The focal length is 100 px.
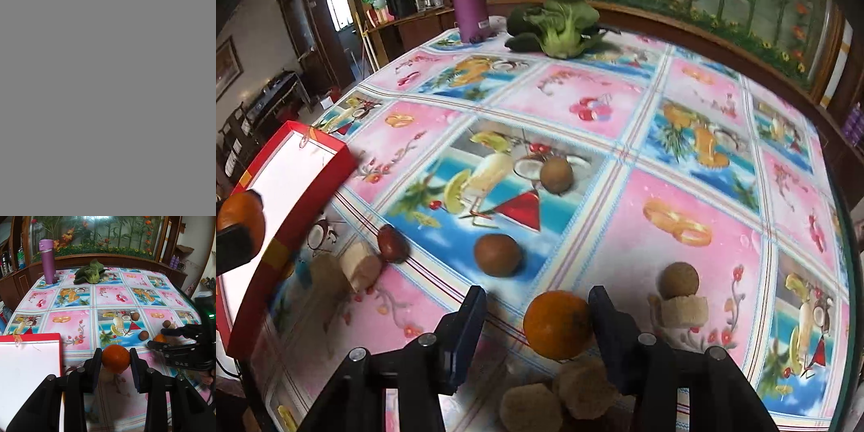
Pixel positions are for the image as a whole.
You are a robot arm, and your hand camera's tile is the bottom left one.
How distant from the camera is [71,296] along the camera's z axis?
0.33 metres

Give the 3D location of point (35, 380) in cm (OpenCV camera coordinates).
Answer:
(-14.2, 10.7, 13.7)

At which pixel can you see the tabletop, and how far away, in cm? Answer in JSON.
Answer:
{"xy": [76, 325], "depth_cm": 24.9}

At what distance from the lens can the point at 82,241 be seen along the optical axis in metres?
0.92

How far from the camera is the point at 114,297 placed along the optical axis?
34.4 cm

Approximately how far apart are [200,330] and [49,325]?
0.36 meters

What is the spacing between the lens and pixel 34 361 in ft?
0.54

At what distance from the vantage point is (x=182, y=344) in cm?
23.0

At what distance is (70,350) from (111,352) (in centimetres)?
13.0

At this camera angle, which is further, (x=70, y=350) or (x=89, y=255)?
(x=89, y=255)

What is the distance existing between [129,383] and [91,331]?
0.14 meters

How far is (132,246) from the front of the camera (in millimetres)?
1055

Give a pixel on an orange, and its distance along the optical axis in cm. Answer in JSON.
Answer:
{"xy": [116, 358], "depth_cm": 10.1}

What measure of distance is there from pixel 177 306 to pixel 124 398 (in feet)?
1.33

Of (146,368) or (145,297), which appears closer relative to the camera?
(146,368)

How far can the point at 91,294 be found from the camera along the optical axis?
0.35 m

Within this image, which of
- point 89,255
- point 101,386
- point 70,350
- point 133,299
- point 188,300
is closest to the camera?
point 101,386

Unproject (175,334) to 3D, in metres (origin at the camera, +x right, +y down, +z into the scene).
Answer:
(0.154, 0.023, 0.195)

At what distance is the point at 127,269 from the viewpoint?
53.3 cm
